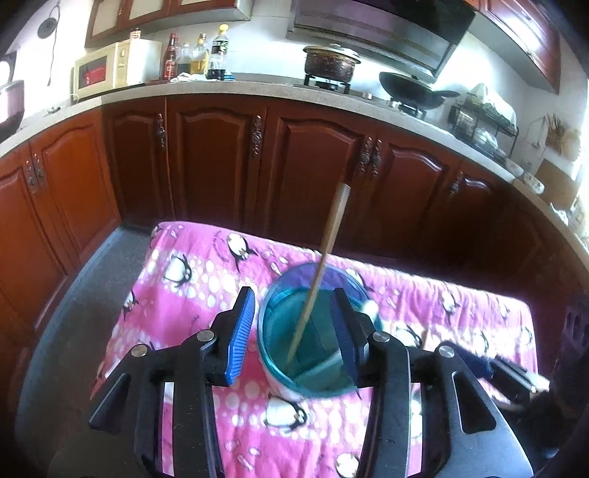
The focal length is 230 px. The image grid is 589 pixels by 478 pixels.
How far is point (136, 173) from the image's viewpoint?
83.1 centimetres

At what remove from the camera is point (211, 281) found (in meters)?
0.310

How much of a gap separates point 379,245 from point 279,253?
31.01 inches

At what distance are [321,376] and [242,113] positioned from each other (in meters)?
0.777

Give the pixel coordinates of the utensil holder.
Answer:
(316,338)

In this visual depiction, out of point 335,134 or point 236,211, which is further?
point 236,211

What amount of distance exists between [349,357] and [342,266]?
0.877 ft

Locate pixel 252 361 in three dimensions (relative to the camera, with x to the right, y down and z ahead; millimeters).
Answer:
(-49, 154, 255)

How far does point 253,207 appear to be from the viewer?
928 mm

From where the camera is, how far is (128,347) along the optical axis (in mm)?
222

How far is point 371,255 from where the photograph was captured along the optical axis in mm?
1052

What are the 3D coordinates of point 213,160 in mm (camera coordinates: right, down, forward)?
(-301, -307, 801)

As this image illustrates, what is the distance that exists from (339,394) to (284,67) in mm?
1356

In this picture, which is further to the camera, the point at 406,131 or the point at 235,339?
the point at 406,131

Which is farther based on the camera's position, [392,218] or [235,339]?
[392,218]

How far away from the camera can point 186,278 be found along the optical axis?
0.303 m

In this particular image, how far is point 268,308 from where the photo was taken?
190mm

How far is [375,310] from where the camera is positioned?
0.587 feet
